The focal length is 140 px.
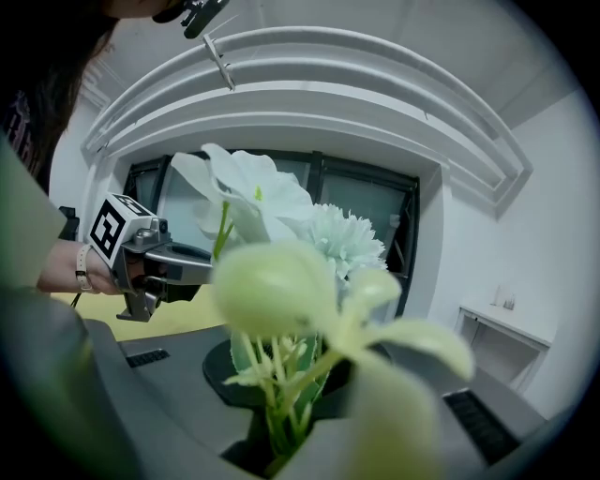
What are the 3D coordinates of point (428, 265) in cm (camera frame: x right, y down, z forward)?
(86.7, 15.9, 76.1)

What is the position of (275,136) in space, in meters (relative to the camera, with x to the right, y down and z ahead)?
(-0.175, -0.727, 0.834)

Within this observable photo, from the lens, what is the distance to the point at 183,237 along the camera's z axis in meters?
1.12

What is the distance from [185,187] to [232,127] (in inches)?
30.94

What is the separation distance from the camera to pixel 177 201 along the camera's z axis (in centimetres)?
111.3

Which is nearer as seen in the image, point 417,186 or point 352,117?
point 352,117

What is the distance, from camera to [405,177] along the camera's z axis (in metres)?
0.94

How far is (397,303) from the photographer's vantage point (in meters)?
0.99

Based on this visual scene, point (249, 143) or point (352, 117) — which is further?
point (249, 143)

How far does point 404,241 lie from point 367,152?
0.76 meters

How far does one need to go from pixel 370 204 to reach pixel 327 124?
72.5cm

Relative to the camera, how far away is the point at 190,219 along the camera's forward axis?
1.11 metres

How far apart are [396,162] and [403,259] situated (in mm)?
753

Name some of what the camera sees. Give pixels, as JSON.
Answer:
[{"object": "stems", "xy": [280, 412]}]

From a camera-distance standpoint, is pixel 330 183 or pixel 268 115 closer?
pixel 268 115

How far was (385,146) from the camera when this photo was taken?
2.387 ft

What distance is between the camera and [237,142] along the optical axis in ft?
2.98

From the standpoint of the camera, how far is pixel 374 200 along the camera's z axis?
1.11 meters
